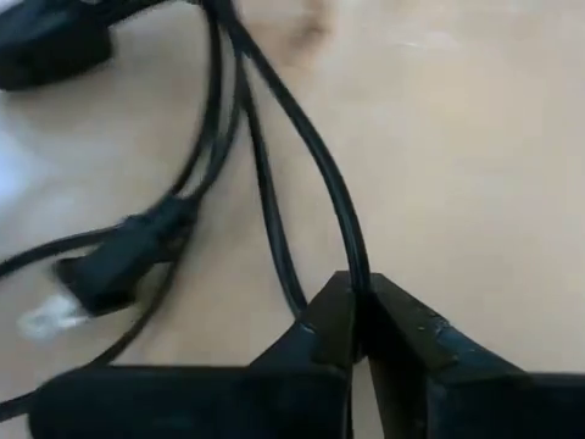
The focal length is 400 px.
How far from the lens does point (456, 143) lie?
132 mm

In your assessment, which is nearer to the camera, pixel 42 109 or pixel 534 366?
pixel 534 366

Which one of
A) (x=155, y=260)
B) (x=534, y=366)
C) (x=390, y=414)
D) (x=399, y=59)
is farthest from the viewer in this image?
(x=399, y=59)

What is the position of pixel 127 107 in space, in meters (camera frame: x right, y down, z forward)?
(-0.069, -0.046, 0.168)

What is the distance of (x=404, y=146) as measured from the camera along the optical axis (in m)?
0.14

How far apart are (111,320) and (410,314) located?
0.09 metres

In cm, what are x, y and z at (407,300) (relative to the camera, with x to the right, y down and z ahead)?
(2.5, 1.7, 8.3)

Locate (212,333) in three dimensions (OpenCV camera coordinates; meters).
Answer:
(-0.023, 0.033, 0.114)

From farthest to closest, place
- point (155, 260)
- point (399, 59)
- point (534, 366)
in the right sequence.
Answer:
1. point (399, 59)
2. point (155, 260)
3. point (534, 366)

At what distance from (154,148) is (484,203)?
12.0 cm

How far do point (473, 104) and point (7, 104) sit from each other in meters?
0.20

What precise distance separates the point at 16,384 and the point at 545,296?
0.516ft

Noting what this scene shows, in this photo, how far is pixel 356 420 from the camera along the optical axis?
0.334ft

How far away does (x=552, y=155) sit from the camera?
123 mm

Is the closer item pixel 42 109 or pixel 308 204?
pixel 308 204

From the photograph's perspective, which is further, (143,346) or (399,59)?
(399,59)

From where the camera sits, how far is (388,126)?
0.14 meters

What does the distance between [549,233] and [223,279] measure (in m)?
0.10

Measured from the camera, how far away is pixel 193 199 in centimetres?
13.2

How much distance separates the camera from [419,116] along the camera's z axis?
0.14 metres

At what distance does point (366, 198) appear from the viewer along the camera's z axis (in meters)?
0.13

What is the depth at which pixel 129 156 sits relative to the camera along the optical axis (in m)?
0.15

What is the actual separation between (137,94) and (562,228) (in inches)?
6.54
